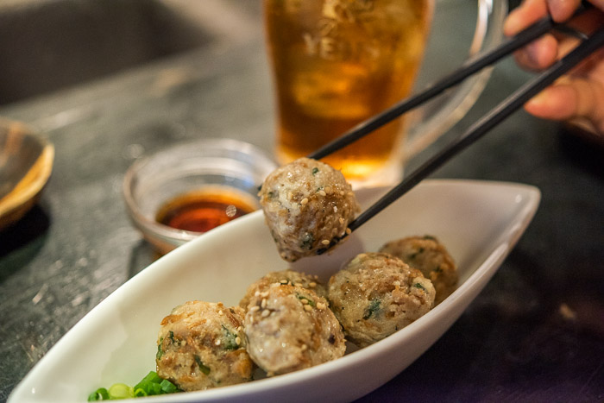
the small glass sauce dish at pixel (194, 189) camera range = 410mm
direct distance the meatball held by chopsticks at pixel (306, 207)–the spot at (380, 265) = 35mm
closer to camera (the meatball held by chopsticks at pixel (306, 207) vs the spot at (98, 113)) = The meatball held by chopsticks at pixel (306, 207)
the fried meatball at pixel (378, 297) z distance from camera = 299mm
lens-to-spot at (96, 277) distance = 373mm
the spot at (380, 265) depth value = 309mm
